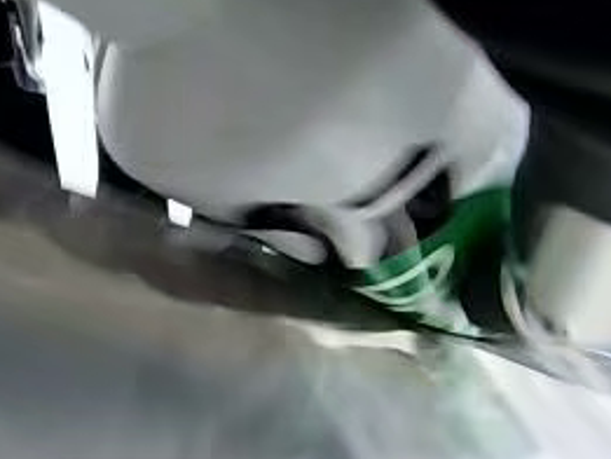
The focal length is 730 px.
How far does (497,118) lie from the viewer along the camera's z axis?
0.353 ft

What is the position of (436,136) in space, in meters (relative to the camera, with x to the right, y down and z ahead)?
(0.018, -0.013, 0.105)

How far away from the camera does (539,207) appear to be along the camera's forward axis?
0.096 meters

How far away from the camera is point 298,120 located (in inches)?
3.68

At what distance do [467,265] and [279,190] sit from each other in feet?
0.123

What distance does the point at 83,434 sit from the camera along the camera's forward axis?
0.329 feet

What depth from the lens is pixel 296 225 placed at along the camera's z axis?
0.119 m

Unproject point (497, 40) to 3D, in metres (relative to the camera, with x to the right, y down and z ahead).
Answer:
(0.017, -0.017, 0.070)

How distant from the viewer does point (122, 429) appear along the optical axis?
0.349ft

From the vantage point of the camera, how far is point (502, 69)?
0.077 meters

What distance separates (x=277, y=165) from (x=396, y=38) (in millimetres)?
25

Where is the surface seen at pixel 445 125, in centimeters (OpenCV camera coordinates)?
(1.9, -1.4, 10.4)

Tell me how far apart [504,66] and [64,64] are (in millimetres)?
84

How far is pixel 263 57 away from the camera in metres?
0.085

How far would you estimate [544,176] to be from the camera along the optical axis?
9.2cm
